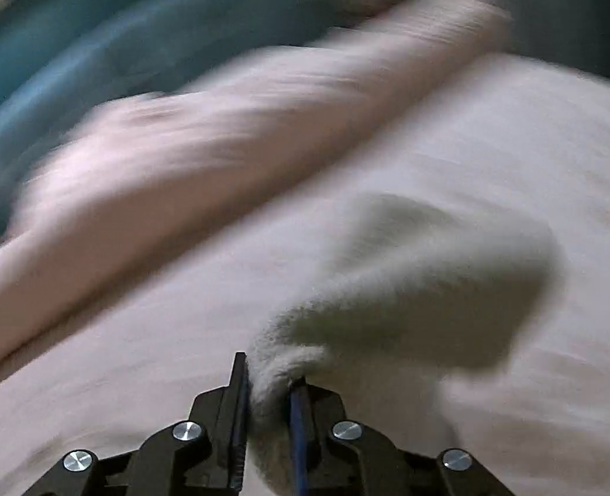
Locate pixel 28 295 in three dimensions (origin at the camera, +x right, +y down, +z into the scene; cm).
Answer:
(-55.6, 8.9, 56.5)

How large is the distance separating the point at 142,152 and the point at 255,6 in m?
1.128

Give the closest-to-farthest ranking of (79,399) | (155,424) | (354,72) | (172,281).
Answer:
(155,424) < (79,399) < (172,281) < (354,72)

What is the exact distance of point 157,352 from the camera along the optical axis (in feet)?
1.362

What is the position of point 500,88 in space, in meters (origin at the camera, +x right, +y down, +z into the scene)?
(0.383, -0.310, 0.572)

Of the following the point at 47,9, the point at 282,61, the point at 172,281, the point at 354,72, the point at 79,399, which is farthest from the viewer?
the point at 47,9

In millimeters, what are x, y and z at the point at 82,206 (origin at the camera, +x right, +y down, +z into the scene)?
(-396, -81, 554)

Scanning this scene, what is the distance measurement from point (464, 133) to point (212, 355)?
0.483 metres

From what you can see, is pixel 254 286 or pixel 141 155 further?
pixel 141 155

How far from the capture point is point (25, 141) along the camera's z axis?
121.8 cm

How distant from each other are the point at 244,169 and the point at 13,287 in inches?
20.96

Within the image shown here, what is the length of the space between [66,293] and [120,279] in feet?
0.420

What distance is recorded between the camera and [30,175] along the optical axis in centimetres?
127.2

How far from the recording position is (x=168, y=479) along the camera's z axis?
0.185 ft

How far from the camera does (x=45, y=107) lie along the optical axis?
1205 mm

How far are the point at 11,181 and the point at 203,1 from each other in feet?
3.947

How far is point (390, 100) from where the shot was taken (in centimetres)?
64.7

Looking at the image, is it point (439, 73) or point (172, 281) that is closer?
point (172, 281)

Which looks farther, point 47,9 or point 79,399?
point 47,9

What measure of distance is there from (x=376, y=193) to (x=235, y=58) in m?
1.195

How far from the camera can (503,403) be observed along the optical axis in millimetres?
220

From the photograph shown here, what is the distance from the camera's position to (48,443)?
0.356m

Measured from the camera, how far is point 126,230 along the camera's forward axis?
584 mm
